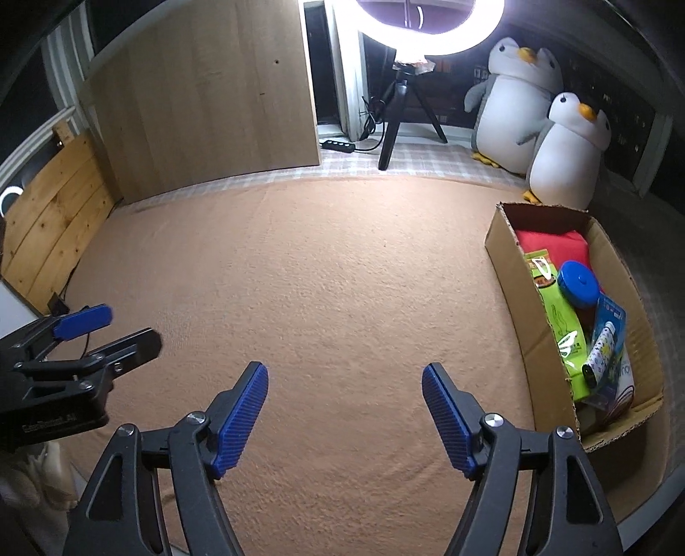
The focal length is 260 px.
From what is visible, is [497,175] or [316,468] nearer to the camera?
[316,468]

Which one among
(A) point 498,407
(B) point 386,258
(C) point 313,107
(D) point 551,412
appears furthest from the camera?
(C) point 313,107

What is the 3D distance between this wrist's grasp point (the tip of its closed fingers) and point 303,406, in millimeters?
107

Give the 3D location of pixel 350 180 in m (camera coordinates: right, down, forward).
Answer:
(0.011, -0.181, 0.384)

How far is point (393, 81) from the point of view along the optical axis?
1.100 ft

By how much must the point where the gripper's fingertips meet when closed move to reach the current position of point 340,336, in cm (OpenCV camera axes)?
(-0.5, 0.0, 11.6)

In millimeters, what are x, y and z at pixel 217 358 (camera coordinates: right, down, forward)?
(-129, 63, 244)

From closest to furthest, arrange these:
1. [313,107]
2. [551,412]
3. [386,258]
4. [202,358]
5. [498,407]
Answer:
[551,412] → [498,407] → [202,358] → [386,258] → [313,107]

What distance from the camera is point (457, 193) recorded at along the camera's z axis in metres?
0.35

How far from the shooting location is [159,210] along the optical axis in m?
0.43

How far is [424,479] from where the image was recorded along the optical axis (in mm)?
166

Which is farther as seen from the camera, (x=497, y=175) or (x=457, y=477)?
(x=497, y=175)

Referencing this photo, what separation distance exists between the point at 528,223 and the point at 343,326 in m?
0.25

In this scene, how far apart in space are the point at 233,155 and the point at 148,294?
11.69 inches

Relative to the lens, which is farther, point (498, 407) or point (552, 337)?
point (498, 407)

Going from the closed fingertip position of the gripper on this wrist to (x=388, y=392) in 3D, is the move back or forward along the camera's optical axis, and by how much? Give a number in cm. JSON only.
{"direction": "forward", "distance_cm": 8.2}

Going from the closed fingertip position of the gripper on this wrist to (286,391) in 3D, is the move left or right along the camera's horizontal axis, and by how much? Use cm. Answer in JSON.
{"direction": "left", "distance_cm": 5.2}

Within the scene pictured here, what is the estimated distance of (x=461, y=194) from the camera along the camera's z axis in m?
0.34

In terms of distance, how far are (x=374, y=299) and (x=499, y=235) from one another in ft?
0.50

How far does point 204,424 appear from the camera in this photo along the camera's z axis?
0.221 ft

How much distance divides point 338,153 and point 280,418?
1.472ft

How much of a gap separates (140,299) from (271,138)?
34.3 cm

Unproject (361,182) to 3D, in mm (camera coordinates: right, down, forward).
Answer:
(27, -175, 378)

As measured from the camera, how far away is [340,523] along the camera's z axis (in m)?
0.15

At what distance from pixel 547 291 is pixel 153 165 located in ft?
2.36

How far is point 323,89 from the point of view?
421mm

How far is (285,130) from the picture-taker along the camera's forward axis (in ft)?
1.25
